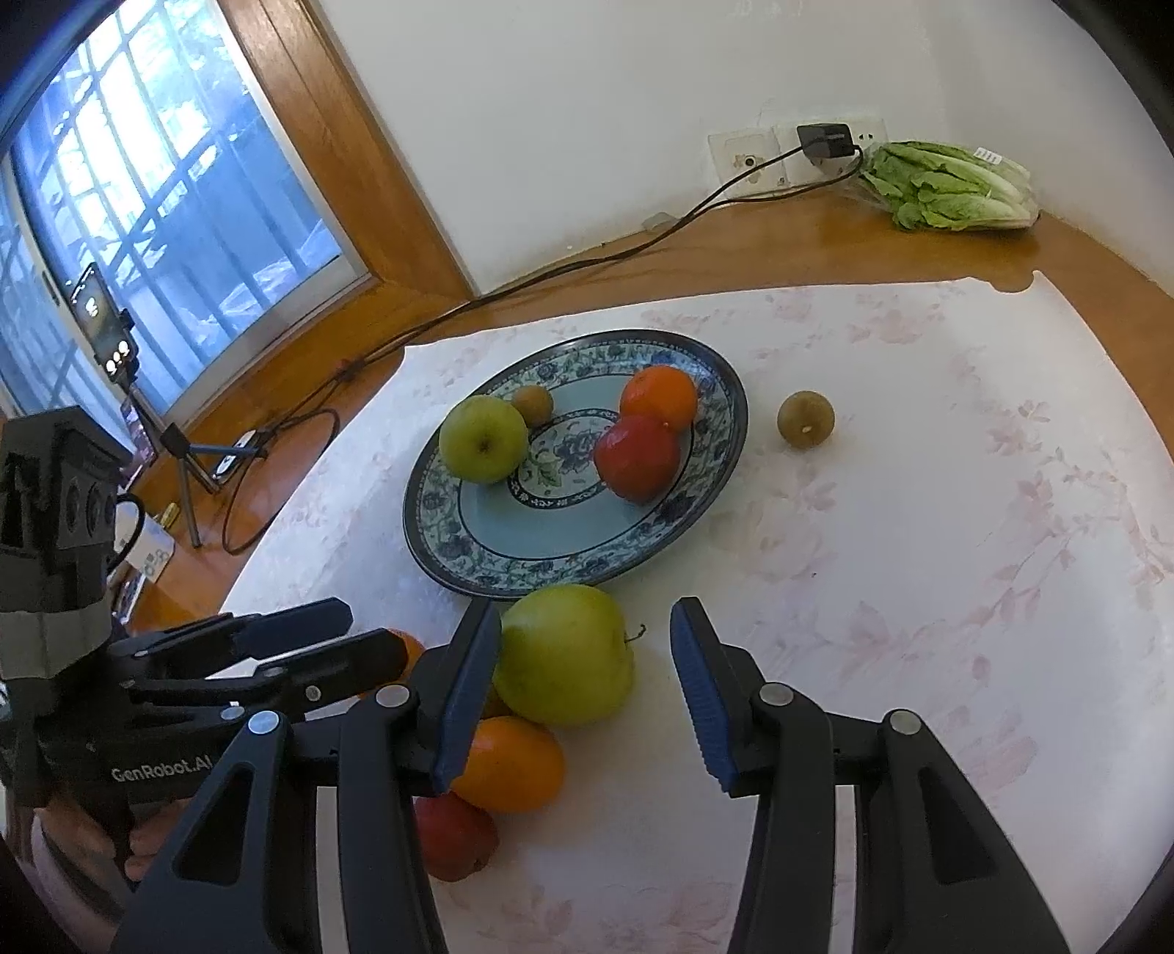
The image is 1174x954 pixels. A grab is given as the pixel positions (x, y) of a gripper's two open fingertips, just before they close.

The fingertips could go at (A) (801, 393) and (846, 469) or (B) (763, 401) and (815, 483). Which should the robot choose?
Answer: A

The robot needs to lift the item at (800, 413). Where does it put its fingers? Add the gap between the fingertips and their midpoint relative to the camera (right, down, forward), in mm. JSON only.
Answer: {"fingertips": [[776, 395], [839, 478]], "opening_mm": 59, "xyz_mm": [93, -26, 177]}

